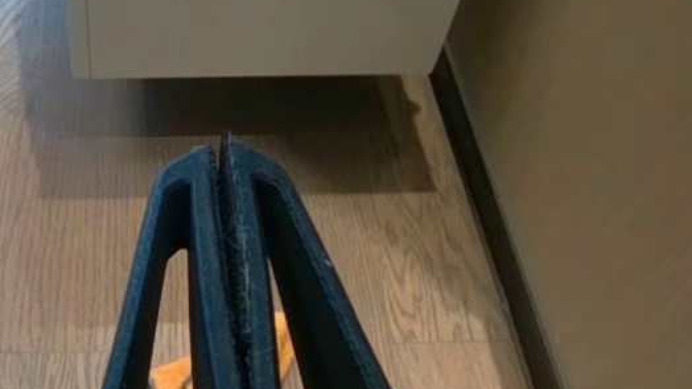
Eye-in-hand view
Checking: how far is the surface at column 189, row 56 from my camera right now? approximately 84.6cm
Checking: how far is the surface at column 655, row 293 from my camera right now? approximately 68.9cm
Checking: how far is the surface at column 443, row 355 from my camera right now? approximately 85.6cm
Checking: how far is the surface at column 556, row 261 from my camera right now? approximately 81.7cm
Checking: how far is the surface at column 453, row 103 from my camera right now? approximately 102.4cm
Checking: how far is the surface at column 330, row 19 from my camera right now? approximately 85.0cm
